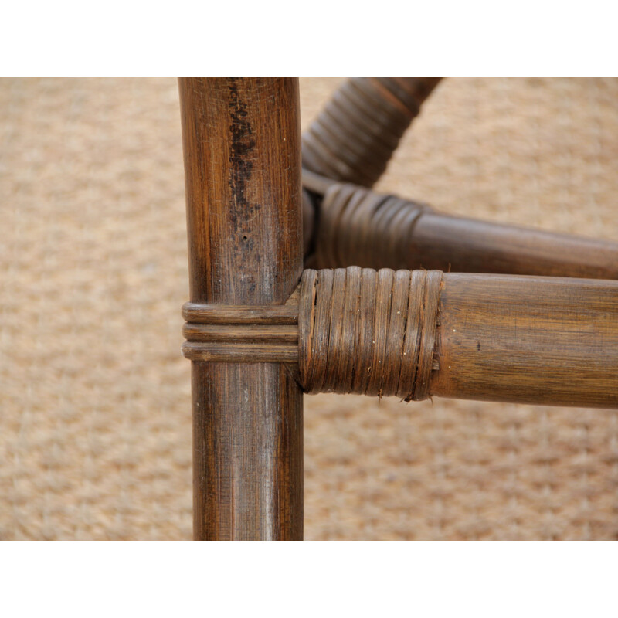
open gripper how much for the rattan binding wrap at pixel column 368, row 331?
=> Roughly 4 cm.
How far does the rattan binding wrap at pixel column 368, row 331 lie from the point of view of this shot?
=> Roughly 32 cm.
